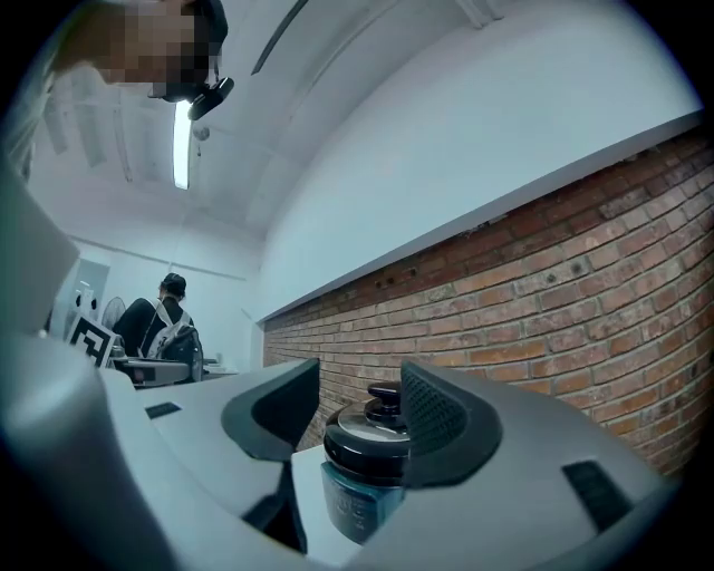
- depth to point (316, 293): 105 centimeters.
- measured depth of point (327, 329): 106 centimeters.
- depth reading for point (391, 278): 75 centimeters.
